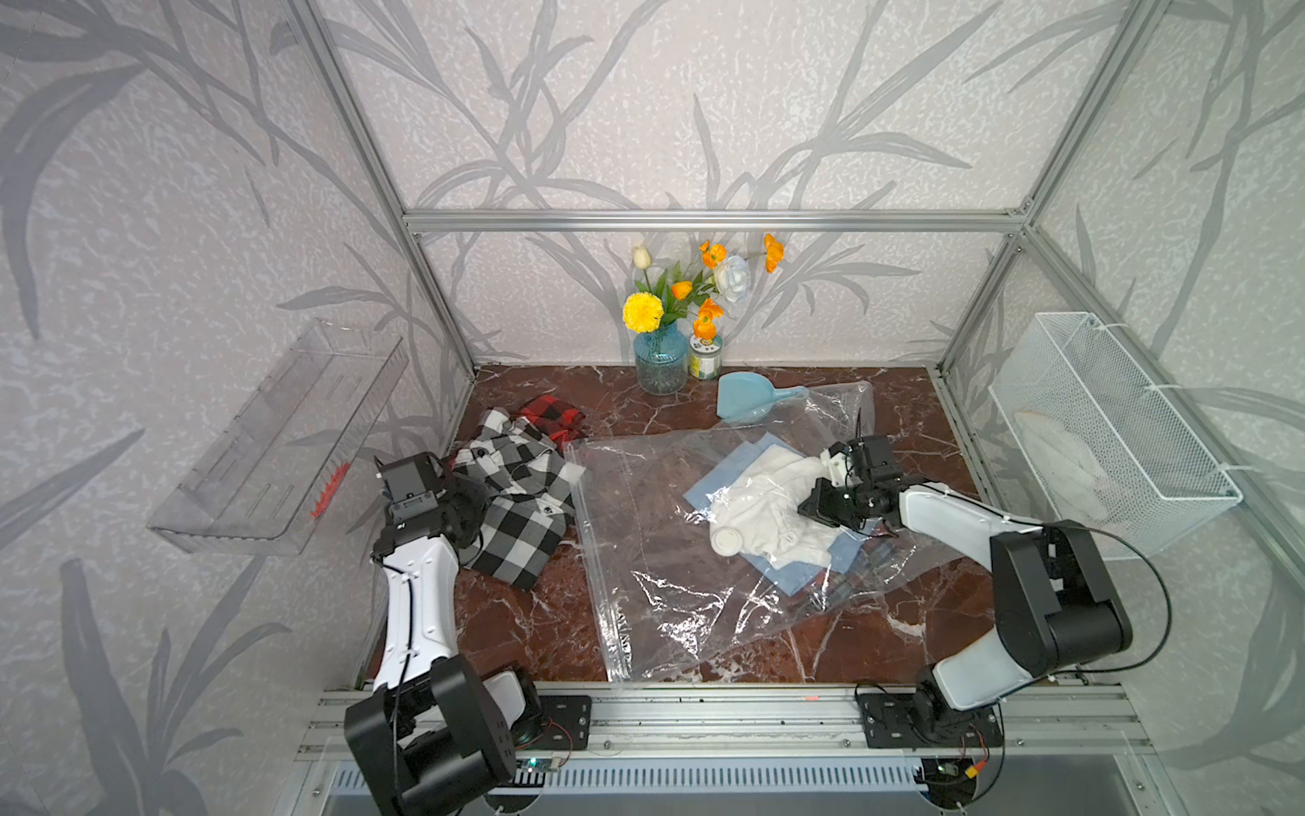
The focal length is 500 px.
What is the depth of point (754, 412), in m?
1.101
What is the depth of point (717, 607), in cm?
80.1
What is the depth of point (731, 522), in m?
0.924
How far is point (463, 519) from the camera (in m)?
0.705
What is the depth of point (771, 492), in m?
0.942
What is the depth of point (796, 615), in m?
0.854
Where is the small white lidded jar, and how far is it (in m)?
(704, 364), 1.175 m
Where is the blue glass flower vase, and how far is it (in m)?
(663, 368), 1.100 m
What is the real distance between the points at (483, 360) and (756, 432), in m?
0.703
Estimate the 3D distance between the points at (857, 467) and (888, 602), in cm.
27.6
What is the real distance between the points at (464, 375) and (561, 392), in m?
0.273
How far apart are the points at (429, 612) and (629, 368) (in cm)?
82.9
